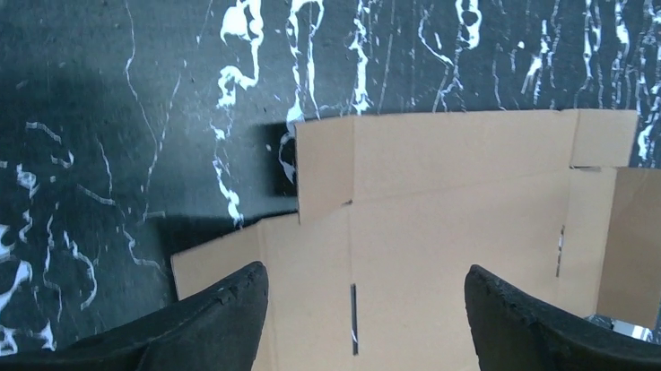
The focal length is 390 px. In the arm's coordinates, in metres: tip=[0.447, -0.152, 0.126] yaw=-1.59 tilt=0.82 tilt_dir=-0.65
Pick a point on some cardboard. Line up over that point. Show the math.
Cardboard: pixel (439, 193)
Where the gripper would land: (270, 210)
Gap right in the picture ≈ 0.136 m
Gap up in the picture ≈ -0.001 m
Picture right, in the arm's axes = (cos(yaw), sin(yaw)) = (cos(-1.59), sin(-1.59)) = (-0.019, -1.000)
Picture up, in the arm's axes = (-sin(yaw), cos(yaw)) = (1.000, -0.019)
Move = gap right × picture right + gap up × picture up = 0.136 × (-0.019, -1.000) + (-0.001) × (1.000, -0.019) = (-0.004, -0.136) m
New position = tip + move = (0.447, -0.152) + (-0.004, -0.136) = (0.443, -0.288) m
Length of the move = √((-0.004)² + (-0.136)²) = 0.136 m
Lined up already (within 0.02 m)? 0.136 ≥ 0.02, so no
